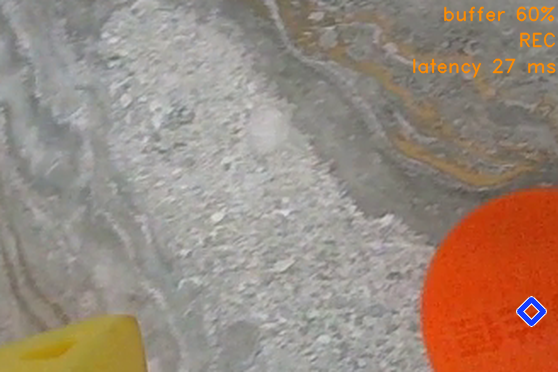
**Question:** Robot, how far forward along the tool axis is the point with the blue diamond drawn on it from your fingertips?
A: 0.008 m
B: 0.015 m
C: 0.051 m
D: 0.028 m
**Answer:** D

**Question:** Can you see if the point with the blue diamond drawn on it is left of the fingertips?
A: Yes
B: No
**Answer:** B

